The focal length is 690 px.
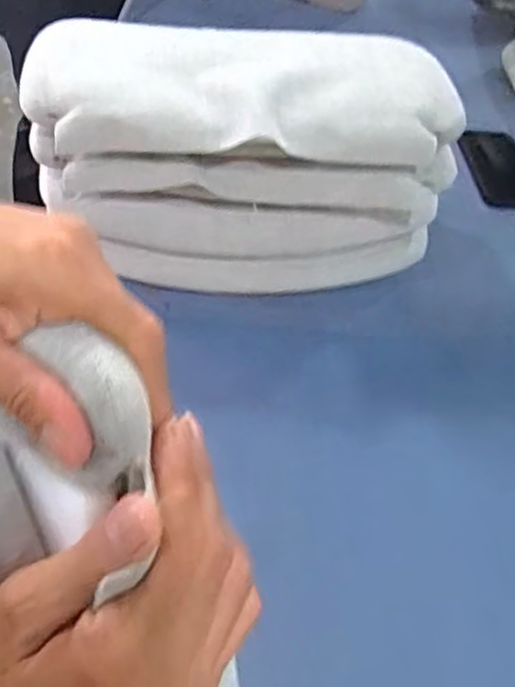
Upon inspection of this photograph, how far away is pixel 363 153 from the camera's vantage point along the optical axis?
2.278 ft

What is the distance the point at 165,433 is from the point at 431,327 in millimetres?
623

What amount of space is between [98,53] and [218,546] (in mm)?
604

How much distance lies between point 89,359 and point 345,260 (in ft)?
1.934

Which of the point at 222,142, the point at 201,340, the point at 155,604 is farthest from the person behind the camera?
the point at 201,340

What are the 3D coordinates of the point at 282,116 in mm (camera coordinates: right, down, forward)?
(21, -222, 681)

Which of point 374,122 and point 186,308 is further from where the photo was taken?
point 186,308

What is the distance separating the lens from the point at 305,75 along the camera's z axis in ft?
2.337

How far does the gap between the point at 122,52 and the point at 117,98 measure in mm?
72

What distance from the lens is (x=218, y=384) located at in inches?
31.57

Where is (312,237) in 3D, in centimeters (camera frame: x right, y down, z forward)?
(5.4, -11.5, 76.2)

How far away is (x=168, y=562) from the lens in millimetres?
225

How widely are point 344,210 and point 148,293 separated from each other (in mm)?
234

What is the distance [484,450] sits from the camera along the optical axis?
2.706 feet

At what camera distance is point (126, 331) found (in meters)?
0.241

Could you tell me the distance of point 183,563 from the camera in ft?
0.753

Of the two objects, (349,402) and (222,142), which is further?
(349,402)

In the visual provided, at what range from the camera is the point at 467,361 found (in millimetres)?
817

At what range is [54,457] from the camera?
23.6cm

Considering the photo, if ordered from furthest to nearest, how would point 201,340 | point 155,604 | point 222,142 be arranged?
1. point 201,340
2. point 222,142
3. point 155,604

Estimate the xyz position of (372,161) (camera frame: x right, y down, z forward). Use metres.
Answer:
(0.108, -0.179, 0.701)

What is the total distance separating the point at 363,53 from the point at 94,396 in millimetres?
625
